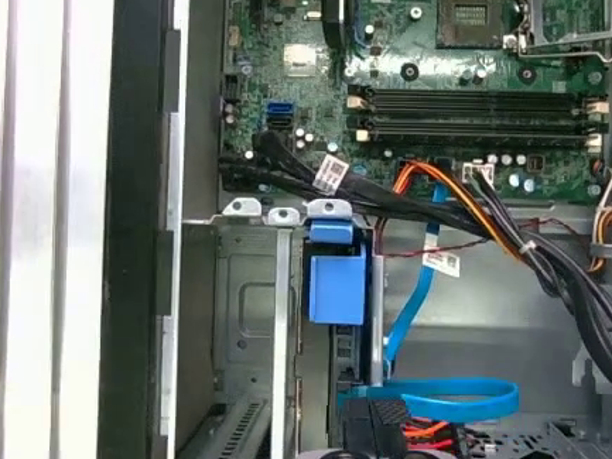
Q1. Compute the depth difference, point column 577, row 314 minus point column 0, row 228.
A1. -133 mm

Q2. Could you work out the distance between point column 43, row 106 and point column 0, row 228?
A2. 89 mm

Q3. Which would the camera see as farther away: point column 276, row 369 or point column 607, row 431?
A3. point column 607, row 431

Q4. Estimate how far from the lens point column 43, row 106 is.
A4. 395 mm

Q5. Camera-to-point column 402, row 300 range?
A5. 365 mm

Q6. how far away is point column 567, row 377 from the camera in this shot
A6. 363 mm

